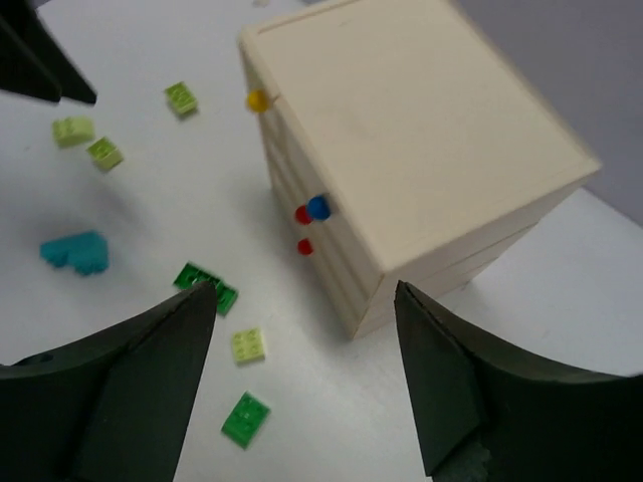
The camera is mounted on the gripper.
Prompt: Guess how far pixel (x=185, y=228) is from the lens.
1: 80.2 cm
2: 50.3 cm
Response: 2: 50.3 cm

Prompt: Looking at this photo, what's the depth of pixel (x=294, y=172)?
1: 21.8 cm
2: 14.4 cm
3: 33.0 cm
Response: 3: 33.0 cm

Prompt: how far away is pixel (x=606, y=292) from the camera in this shot
1: 95.4 cm
2: 47.8 cm
Response: 2: 47.8 cm

Prompt: What depth would a depth sensor at the camera report for pixel (x=341, y=307)?
1: 118.3 cm
2: 59.6 cm
3: 42.3 cm
4: 84.0 cm
Response: 3: 42.3 cm

Prompt: I need to know which of pixel (x=335, y=181) and pixel (x=596, y=47) is farther from the camera.
1: pixel (x=596, y=47)
2: pixel (x=335, y=181)
Response: 1: pixel (x=596, y=47)

Prompt: What depth does the camera see pixel (x=135, y=257) at?
1: 25.0 cm
2: 48.6 cm
3: 12.9 cm
4: 94.6 cm
Response: 2: 48.6 cm

Prompt: Length of the straight line joining pixel (x=185, y=228) and pixel (x=341, y=307)?
1: 5.9 cm
2: 22.9 cm
3: 44.9 cm
4: 11.7 cm
Response: 2: 22.9 cm

